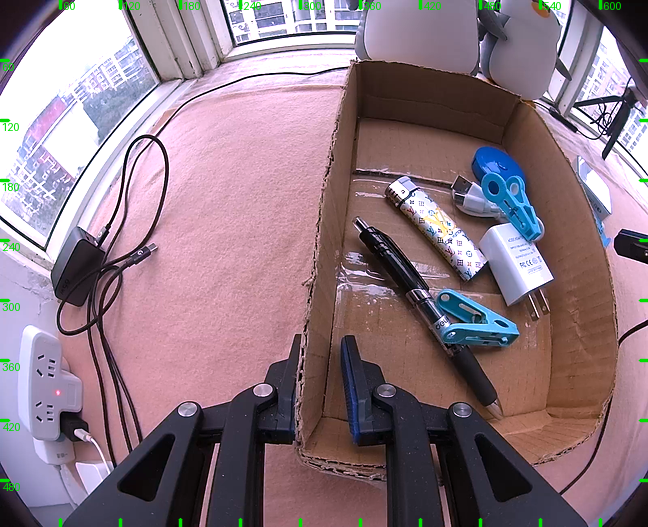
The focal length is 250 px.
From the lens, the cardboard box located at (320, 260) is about 92 mm away.
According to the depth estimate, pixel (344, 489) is 106 mm from the camera.
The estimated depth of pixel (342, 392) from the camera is 123 mm.
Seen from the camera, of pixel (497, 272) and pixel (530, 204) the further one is pixel (530, 204).
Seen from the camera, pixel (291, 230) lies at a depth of 165 mm.
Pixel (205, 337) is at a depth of 144 mm.
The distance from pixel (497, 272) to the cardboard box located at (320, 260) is 113 mm.
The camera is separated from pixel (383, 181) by 170 mm.
